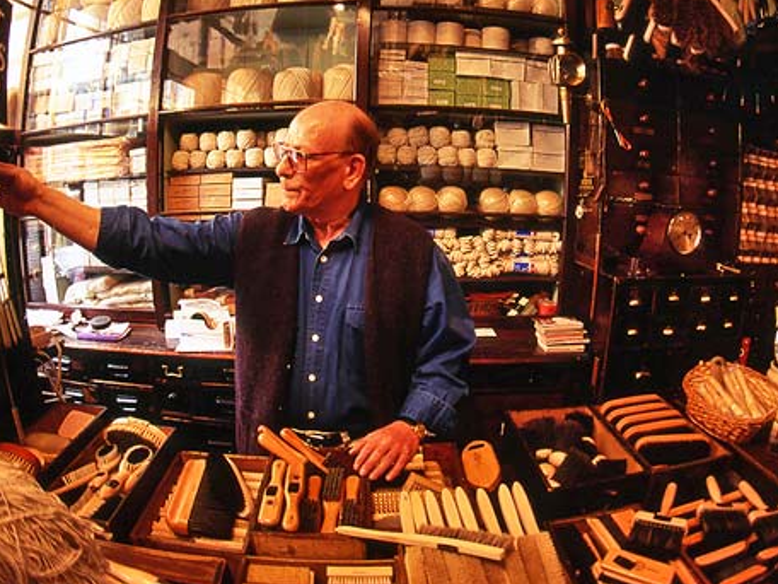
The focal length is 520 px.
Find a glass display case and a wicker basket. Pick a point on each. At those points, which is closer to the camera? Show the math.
Glass display case: pixel (473, 99), depth ≈ 223.2 cm
Wicker basket: pixel (719, 415), depth ≈ 122.6 cm
Compare the depths: 122.6 < 223.2
Answer: wicker basket
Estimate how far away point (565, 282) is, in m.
2.327
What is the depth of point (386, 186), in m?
2.292
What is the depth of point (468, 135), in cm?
228.1
